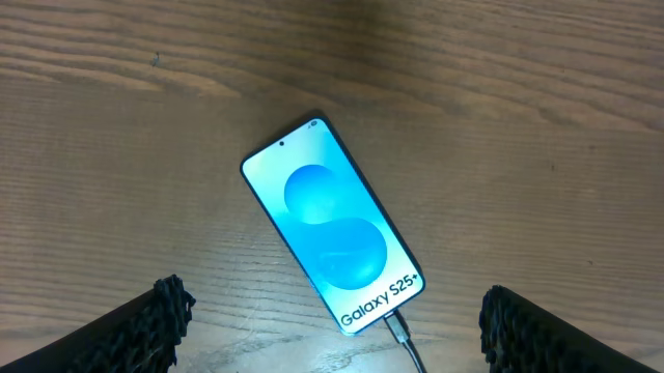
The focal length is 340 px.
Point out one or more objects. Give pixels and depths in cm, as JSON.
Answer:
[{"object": "phone", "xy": [332, 233], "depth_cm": 25.2}]

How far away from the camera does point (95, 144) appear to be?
250 millimetres

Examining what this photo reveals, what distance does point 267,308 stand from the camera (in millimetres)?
257

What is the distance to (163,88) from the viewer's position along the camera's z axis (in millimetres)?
253

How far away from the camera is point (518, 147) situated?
272 millimetres

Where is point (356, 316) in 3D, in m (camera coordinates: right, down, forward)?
(0.016, 0.097, 0.253)

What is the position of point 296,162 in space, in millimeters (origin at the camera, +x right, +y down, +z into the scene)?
(-29, -18, 250)

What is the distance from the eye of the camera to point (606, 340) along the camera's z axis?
10.84 inches

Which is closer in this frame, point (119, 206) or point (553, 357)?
point (553, 357)

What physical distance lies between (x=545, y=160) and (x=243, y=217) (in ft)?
0.807

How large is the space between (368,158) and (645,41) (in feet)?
0.835

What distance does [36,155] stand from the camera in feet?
0.810

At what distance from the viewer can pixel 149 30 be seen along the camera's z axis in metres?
0.253

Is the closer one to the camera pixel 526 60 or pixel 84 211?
pixel 84 211

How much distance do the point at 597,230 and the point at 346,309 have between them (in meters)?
0.217

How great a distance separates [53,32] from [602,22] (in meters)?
0.434

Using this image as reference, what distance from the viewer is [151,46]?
0.830 ft
